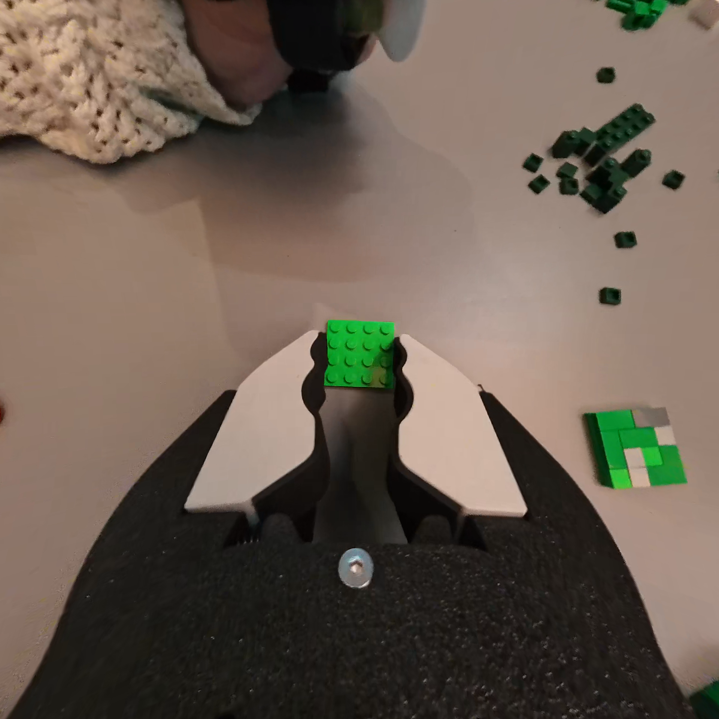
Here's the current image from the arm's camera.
Operator: Can you measure the bright green square plate at pixel (360, 354) to pixel (609, 491)? No need to be exact.
Robot: 5 inches.
Operator: Who is nearer to the camera, the small tiled panel at pixel (638, 447) or pixel (583, 269)?
Robot: The small tiled panel at pixel (638, 447).
Operator: From where this photo was taken, how far away is the grey table at pixel (194, 272)? No need to be exact.
Robot: 6 inches.
Operator: Checking: how far is the grey table at pixel (194, 272) from pixel (199, 78)? No need to be exact.
Robot: 3 inches.
Operator: Compute the depth of the bright green square plate at pixel (360, 354) in camera coordinates. No need to be exact.
Robot: 6 inches.
Operator: Tell me how far into the scene pixel (718, 394) sits, measured from the camera. No need to be exact.
Robot: 6 inches.
